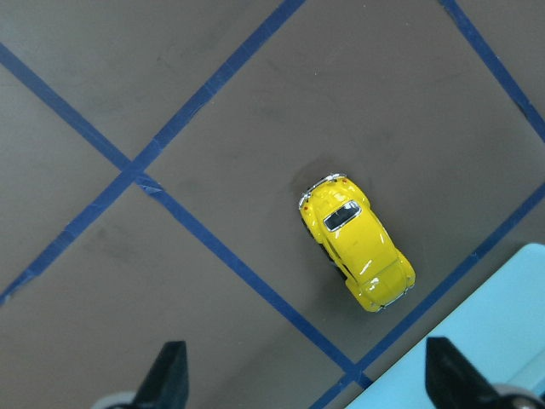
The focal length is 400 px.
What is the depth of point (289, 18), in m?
0.266
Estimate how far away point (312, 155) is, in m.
0.288
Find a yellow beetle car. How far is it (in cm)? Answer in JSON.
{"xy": [339, 219], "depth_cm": 26.7}
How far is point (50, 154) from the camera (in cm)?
26.7
